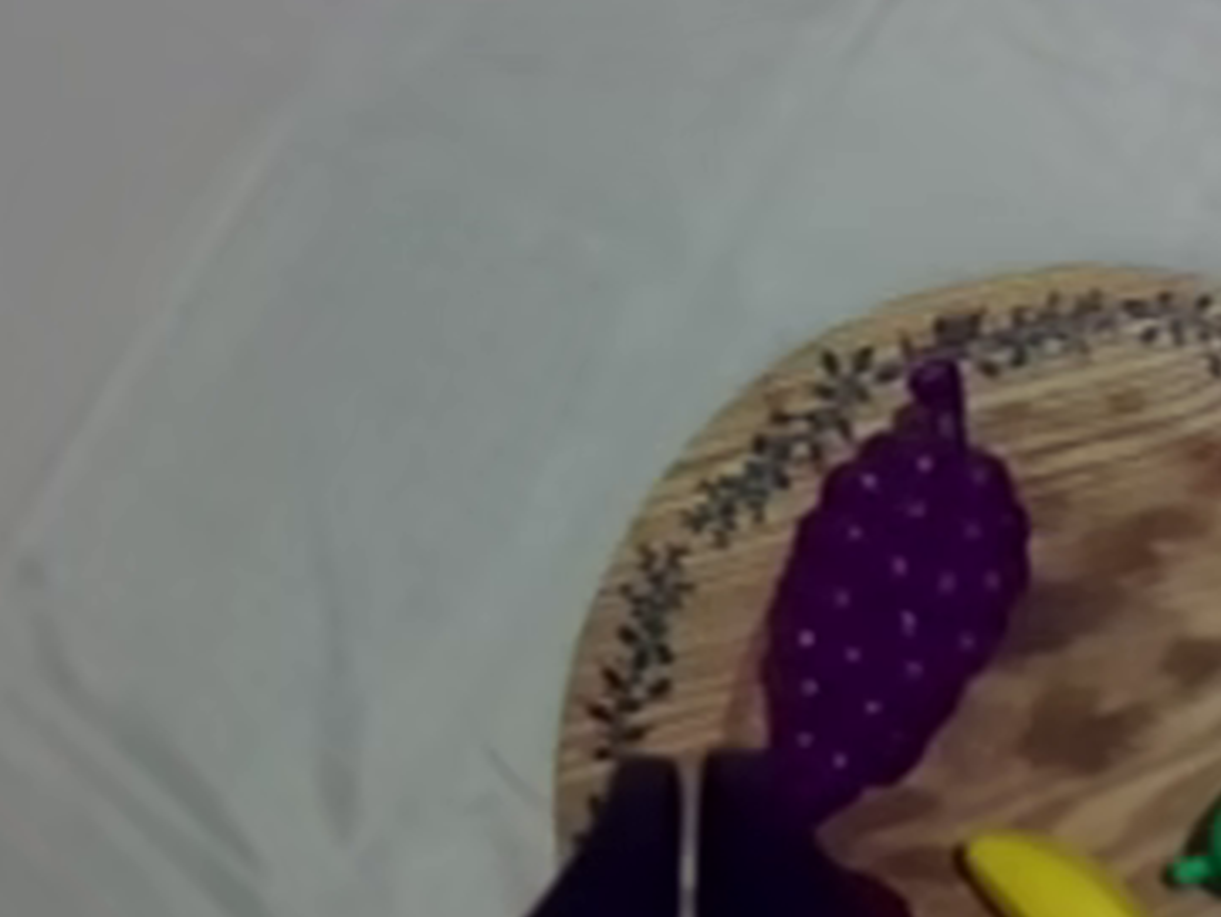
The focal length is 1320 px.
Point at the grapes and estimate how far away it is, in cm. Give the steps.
Position in the image: (901, 600)
Opposite edges: (797, 538), (985, 664)
Apparent span = sqrt((985 - 797)^2 + (664 - 538)^2) = 226 px
Actual span: about 6.5 cm
Distance = focal length * actual span / apparent span = 1320 * 6.5 / 226 = 38.0 cm
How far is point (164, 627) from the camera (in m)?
0.475
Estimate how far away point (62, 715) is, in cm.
47.7
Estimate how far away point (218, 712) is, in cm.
46.0
